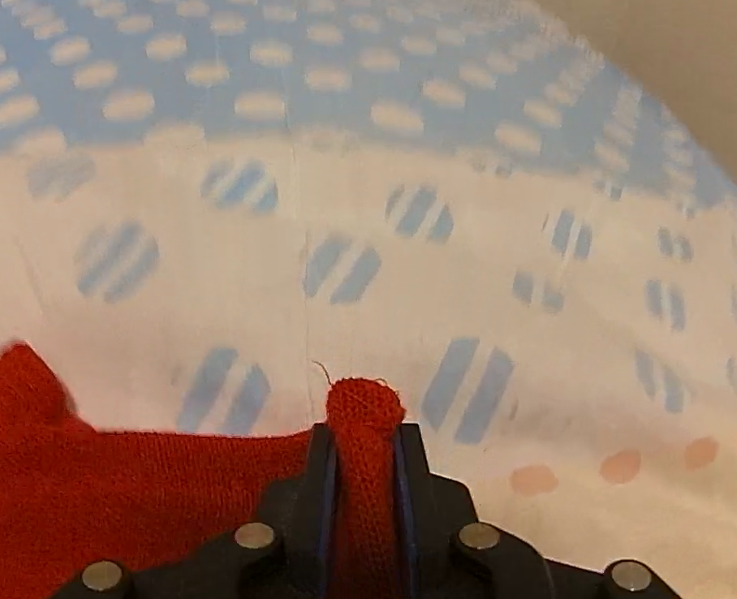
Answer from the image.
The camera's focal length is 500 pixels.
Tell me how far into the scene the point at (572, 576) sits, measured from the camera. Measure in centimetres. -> 6.6 cm
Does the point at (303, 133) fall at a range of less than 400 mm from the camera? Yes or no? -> yes
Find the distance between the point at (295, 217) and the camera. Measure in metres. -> 0.175 m
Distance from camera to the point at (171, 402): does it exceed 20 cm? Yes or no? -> no
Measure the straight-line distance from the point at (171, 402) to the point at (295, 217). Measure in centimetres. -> 8.2 cm
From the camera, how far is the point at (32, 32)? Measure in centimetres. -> 28.8 cm
